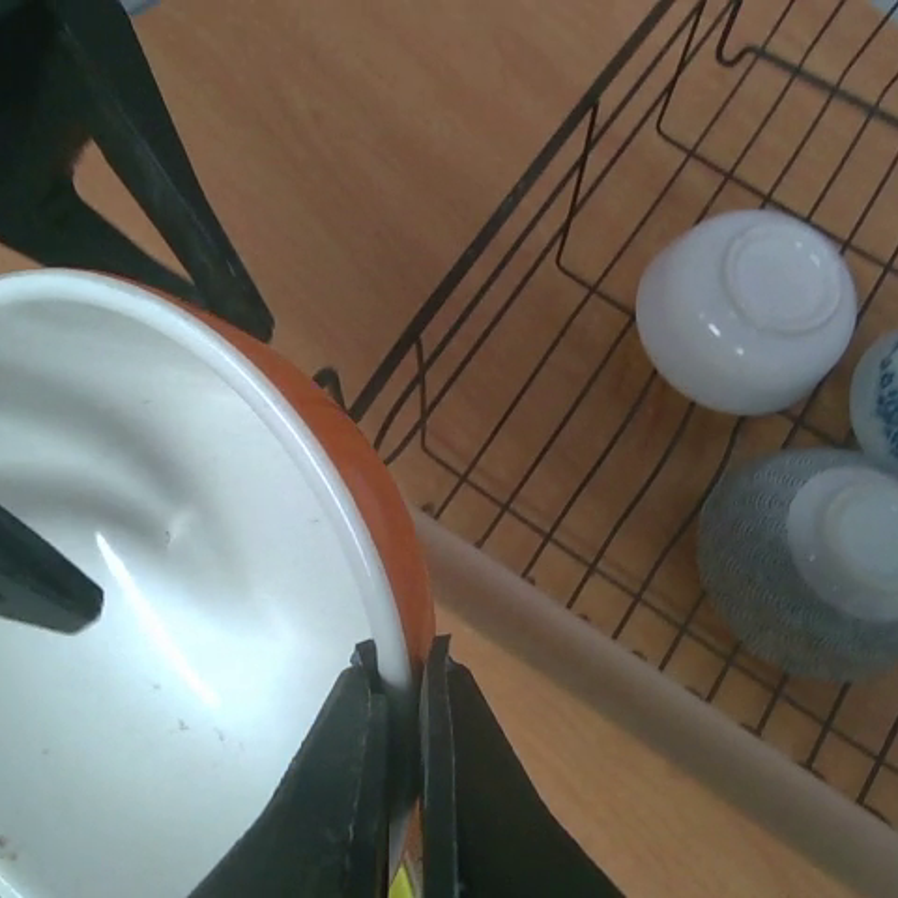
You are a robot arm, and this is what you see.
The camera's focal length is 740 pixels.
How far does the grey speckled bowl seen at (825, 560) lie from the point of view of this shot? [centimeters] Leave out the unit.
32.0
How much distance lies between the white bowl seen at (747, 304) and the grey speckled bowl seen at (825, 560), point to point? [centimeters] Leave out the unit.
12.7
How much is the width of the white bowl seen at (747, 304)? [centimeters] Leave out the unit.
10.1
